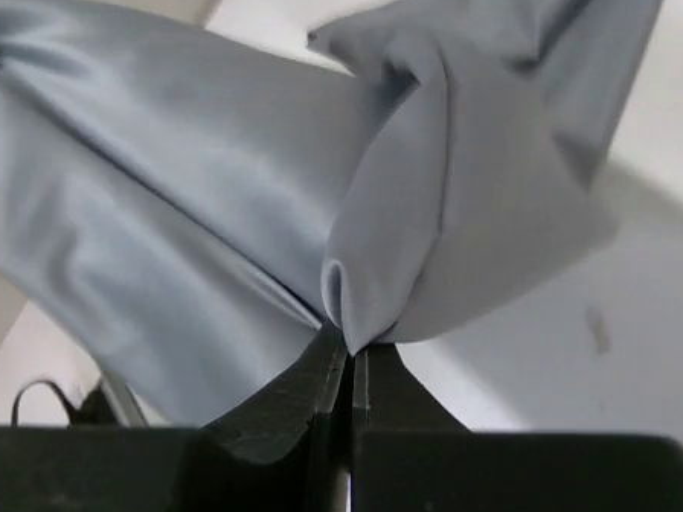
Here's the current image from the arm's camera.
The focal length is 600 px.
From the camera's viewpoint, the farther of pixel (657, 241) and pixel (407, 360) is pixel (407, 360).
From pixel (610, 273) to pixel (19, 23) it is 36cm.
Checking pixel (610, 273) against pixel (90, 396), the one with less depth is pixel (610, 273).
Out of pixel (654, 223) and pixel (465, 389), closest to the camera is pixel (654, 223).
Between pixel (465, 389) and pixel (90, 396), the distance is 45cm.
